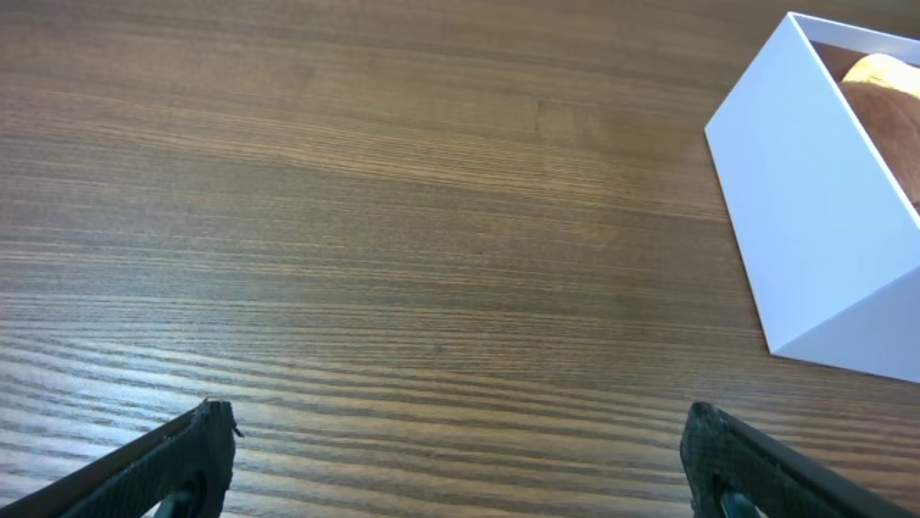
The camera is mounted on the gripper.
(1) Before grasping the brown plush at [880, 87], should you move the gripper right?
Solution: Yes.
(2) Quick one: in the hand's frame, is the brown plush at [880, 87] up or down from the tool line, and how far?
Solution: Up 46 mm.
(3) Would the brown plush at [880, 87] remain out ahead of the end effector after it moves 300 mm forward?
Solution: No.
